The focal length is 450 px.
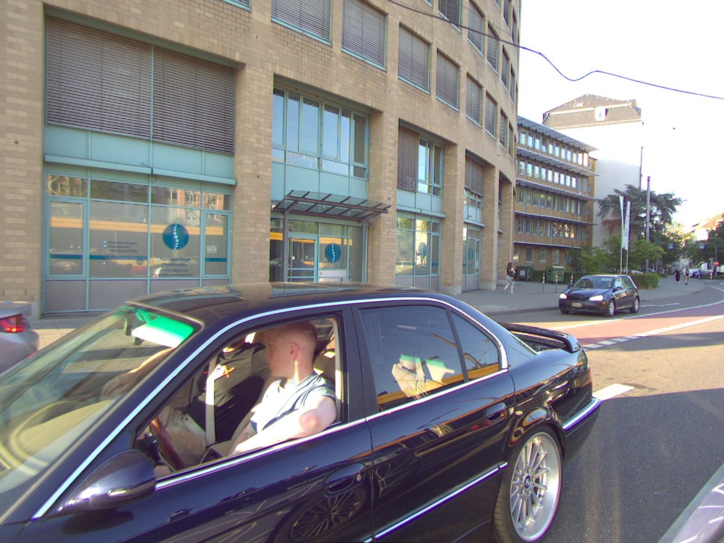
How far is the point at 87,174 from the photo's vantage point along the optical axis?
11190 millimetres

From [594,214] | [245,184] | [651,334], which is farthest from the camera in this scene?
[594,214]

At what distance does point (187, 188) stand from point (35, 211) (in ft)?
11.8

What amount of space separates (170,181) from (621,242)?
40.5 meters

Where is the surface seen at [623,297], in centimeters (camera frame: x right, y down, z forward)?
(930, 91, 1590)

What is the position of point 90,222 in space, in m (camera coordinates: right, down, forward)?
(-6.80, -1.18, 11.31)

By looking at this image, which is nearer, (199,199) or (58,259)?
(58,259)

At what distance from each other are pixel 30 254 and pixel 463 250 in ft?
54.4

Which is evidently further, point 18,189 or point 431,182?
point 431,182

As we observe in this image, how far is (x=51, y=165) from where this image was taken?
35.3 ft

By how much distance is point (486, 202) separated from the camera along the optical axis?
25.4 m

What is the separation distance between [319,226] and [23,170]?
8.19 m

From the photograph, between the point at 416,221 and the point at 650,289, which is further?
the point at 650,289

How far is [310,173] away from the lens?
597 inches

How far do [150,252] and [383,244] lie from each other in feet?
25.9

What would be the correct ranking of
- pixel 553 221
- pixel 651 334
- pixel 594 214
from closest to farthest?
pixel 651 334 < pixel 553 221 < pixel 594 214

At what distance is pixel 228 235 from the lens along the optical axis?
527 inches

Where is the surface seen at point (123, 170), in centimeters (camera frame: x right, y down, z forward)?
(-614, -250, 1163)

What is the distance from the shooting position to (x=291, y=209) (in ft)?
46.9

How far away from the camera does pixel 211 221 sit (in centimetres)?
1308

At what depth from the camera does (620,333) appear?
10.6m

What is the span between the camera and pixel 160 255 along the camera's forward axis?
12.2 m

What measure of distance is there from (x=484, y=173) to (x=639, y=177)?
4508cm
